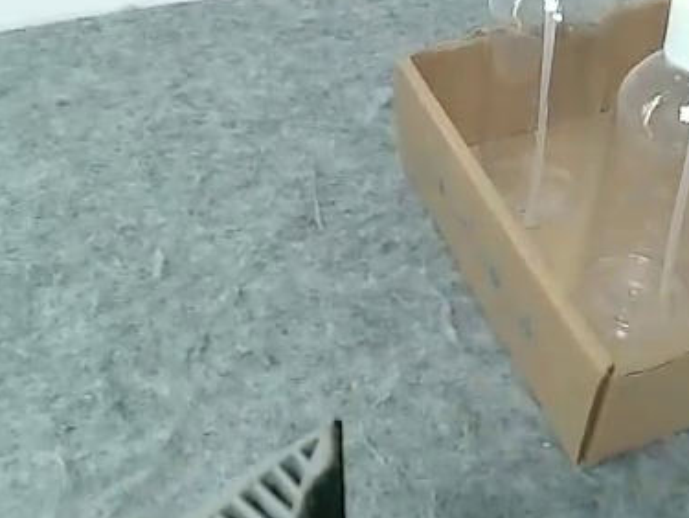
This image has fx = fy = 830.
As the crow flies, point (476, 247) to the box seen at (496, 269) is 17 mm.
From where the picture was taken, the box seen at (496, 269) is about 256 mm away.
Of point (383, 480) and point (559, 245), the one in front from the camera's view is point (383, 480).
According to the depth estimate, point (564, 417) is 235 mm from the camera.
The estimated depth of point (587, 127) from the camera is 344 mm.
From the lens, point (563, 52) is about 261 mm away.
